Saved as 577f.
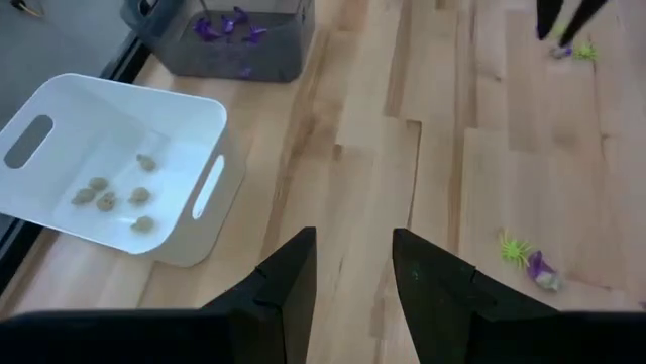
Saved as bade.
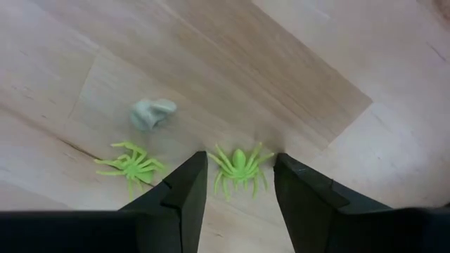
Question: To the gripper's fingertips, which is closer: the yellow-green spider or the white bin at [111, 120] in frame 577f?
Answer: the yellow-green spider

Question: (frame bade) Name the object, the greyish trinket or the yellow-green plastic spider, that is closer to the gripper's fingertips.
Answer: the yellow-green plastic spider

